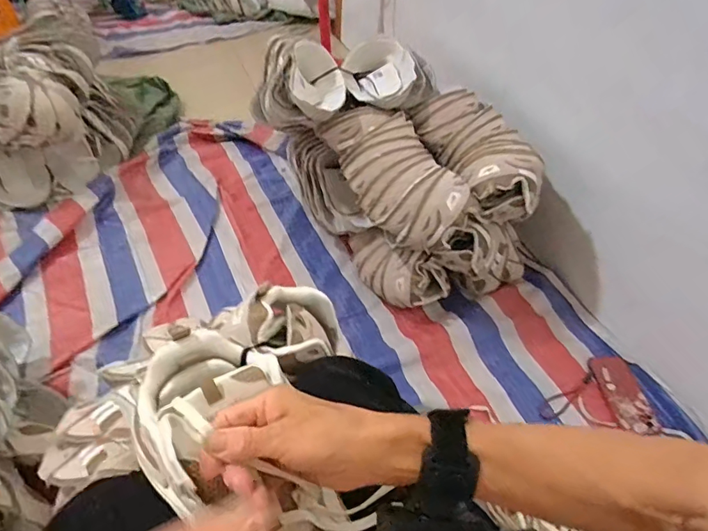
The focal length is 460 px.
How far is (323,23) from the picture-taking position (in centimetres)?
152.0

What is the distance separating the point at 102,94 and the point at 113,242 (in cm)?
49.9

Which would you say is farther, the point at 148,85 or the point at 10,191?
the point at 148,85

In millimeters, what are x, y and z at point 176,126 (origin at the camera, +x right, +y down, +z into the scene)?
(-536, -419, 1386)

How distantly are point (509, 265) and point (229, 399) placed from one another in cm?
79.0

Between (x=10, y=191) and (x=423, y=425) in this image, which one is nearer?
(x=423, y=425)

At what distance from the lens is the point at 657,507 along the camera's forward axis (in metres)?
0.253

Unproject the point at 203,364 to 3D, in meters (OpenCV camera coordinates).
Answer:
(-0.131, 0.086, 0.397)

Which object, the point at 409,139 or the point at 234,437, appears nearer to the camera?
the point at 234,437

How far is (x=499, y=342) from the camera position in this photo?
0.934m

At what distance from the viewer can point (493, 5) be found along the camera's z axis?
1.166 metres

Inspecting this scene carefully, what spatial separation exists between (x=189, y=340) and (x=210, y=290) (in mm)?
631

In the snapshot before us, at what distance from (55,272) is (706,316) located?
1266 millimetres

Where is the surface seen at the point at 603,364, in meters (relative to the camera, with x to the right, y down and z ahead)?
(0.489, 0.194, 0.897)

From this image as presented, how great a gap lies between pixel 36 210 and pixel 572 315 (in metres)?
1.296

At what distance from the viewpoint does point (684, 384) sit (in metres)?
0.901

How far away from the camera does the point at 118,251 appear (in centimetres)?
105.4

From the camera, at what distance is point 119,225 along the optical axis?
3.619 ft

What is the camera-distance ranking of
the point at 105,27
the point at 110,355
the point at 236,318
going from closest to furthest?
1. the point at 236,318
2. the point at 110,355
3. the point at 105,27

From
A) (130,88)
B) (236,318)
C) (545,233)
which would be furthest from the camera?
(130,88)

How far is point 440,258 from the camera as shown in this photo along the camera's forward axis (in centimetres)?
93.1

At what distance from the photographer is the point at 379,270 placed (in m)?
0.951

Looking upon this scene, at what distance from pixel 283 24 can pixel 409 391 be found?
179.8cm
